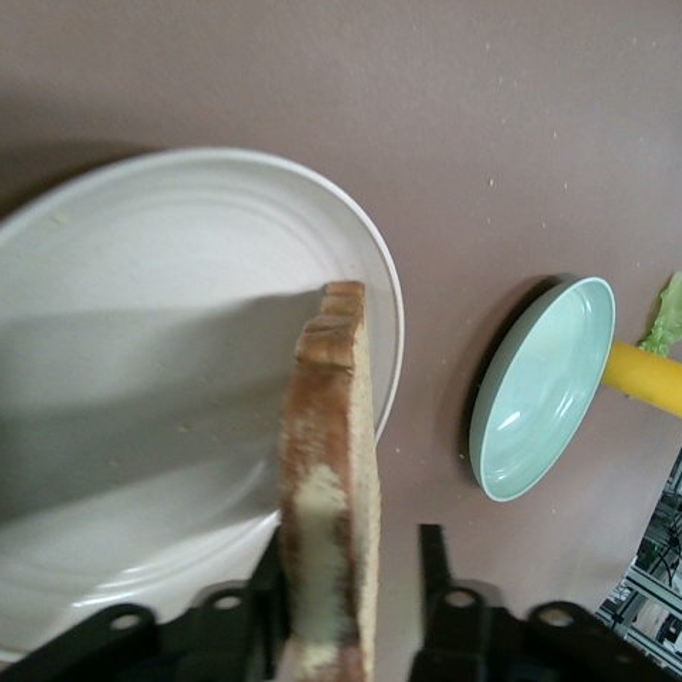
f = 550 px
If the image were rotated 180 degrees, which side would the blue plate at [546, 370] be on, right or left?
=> left
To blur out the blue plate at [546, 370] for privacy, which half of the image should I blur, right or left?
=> right
